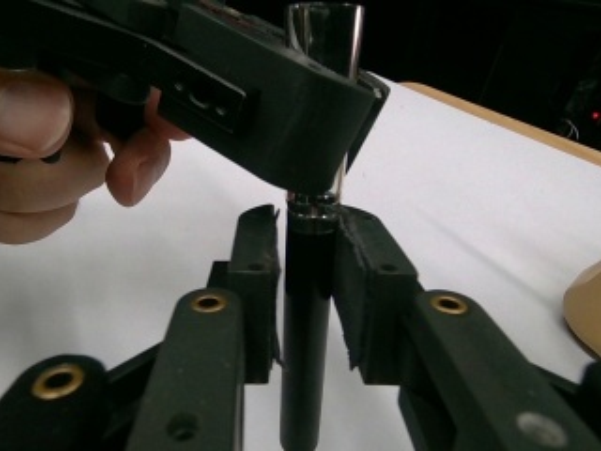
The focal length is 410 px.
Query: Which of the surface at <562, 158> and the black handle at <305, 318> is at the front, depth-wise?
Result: The black handle at <305, 318>.
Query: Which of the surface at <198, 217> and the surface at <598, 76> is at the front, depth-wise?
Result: The surface at <198, 217>.
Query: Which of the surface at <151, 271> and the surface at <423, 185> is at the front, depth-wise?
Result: The surface at <151, 271>.
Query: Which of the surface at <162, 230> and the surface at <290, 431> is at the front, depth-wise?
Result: The surface at <290, 431>.
